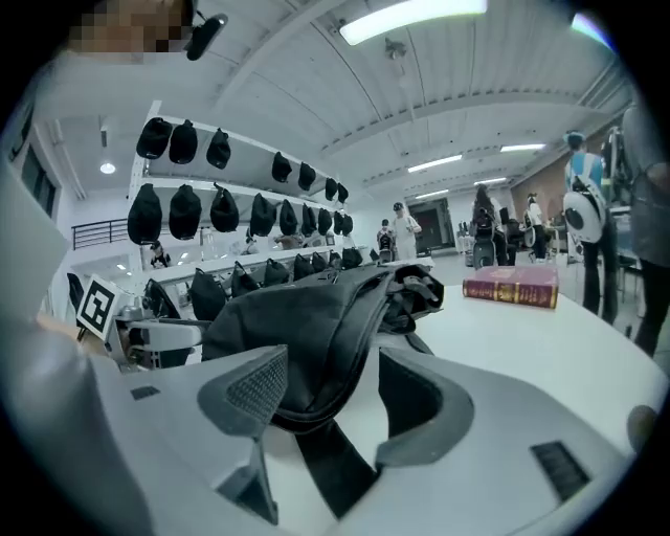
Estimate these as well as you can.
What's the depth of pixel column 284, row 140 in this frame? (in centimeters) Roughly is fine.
203
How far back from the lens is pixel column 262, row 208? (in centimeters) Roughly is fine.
86
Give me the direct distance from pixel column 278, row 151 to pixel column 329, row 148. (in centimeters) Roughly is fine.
186
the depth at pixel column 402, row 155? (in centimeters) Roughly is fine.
295
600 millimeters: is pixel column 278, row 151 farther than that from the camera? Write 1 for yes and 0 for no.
1
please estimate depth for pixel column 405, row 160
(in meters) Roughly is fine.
3.19
